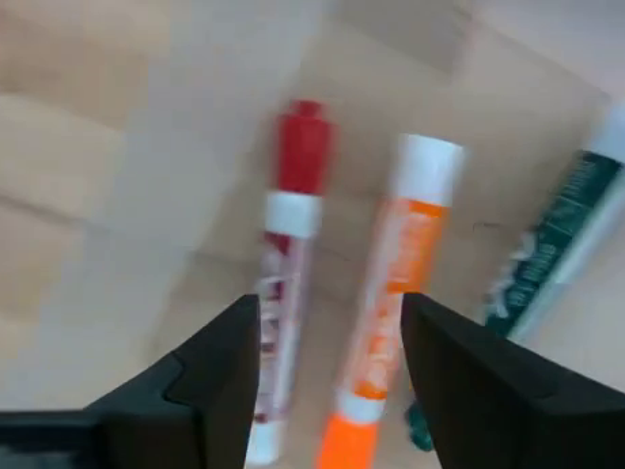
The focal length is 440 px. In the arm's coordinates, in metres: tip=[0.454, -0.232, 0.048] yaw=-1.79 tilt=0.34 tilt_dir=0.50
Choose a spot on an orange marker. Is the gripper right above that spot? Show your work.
Orange marker: at (413, 218)
Where the gripper would land: (359, 282)
Offset right in the picture: about 0.017 m
Offset up in the picture: about 0.023 m
Picture right, in the arm's axes = (cos(yaw), sin(yaw)) = (cos(-1.79), sin(-1.79)) = (-0.217, -0.976)
Picture up, in the arm's axes = (-sin(yaw), cos(yaw)) = (0.976, -0.217)
Move = offset right * picture right + offset up * picture up = 0.017 * (-0.217, -0.976) + 0.023 * (0.976, -0.217) = (0.019, -0.022) m
New position = tip + move = (0.454, -0.232) + (0.019, -0.022) = (0.473, -0.254) m
Length of the move = sqrt(0.019^2 + (-0.022)^2) = 0.029 m
Lined up (within 0.02 m)? 0.029 >= 0.02, so no
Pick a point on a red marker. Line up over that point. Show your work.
Red marker: at (292, 219)
Where the gripper would land: (359, 282)
Offset right in the picture: about -0.020 m
Offset up in the picture: about 0.022 m
Picture right, in the arm's axes = (cos(yaw), sin(yaw)) = (cos(-1.79), sin(-1.79)) = (-0.217, -0.976)
Picture up, in the arm's axes = (-sin(yaw), cos(yaw)) = (0.976, -0.217)
Move = offset right * picture right + offset up * picture up = -0.020 * (-0.217, -0.976) + 0.022 * (0.976, -0.217) = (0.026, 0.015) m
New position = tip + move = (0.454, -0.232) + (0.026, 0.015) = (0.480, -0.217) m
Length of the move = sqrt(0.026^2 + 0.015^2) = 0.030 m
Lined up to begin with (within 0.02 m)? 0.030 >= 0.02, so no
